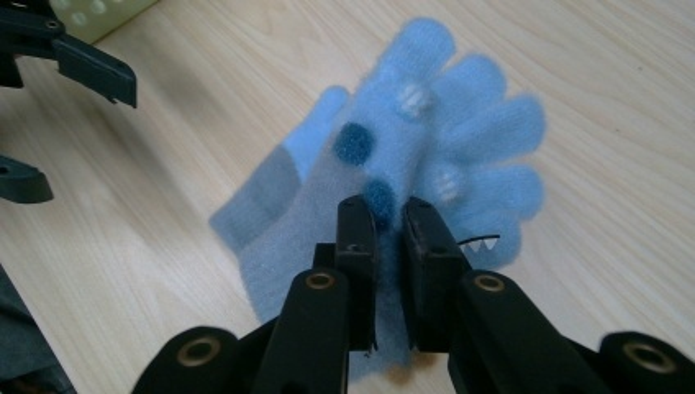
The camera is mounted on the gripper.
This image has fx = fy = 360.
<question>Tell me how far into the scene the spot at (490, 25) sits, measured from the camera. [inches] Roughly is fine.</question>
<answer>10 in.</answer>
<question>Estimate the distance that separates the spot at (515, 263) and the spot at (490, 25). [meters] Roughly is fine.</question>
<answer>0.17 m.</answer>
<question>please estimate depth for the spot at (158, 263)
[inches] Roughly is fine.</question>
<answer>9 in.</answer>
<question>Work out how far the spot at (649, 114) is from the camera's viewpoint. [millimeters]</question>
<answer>225 mm.</answer>
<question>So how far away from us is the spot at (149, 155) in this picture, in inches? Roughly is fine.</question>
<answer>10 in.</answer>
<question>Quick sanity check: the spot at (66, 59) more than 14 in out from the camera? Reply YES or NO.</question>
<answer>NO.</answer>
